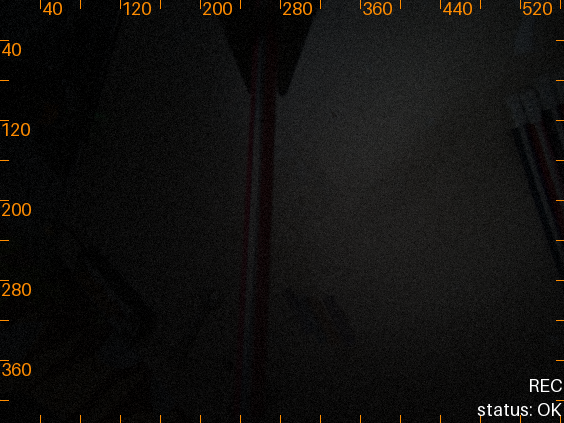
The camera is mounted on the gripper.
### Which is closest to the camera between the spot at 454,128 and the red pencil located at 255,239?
The red pencil located at 255,239.

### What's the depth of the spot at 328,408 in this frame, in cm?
About 26.2 cm.

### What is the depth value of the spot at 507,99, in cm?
About 16.3 cm.

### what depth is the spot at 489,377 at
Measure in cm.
About 20.3 cm.

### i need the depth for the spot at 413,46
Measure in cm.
About 17.6 cm.

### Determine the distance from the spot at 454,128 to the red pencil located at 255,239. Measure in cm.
About 18.8 cm.

